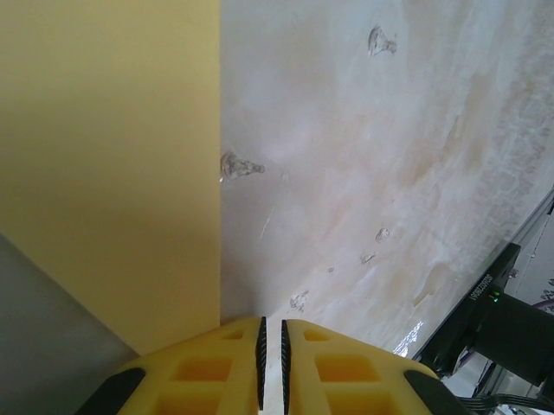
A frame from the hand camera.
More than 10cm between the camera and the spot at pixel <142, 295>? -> Nope.
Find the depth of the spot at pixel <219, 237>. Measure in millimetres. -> It's about 75mm away.
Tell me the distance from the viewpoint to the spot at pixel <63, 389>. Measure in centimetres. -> About 6.3cm.
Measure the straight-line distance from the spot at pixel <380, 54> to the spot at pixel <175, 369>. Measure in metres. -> About 0.091m, straight-line.
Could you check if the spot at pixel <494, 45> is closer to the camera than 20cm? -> Yep.
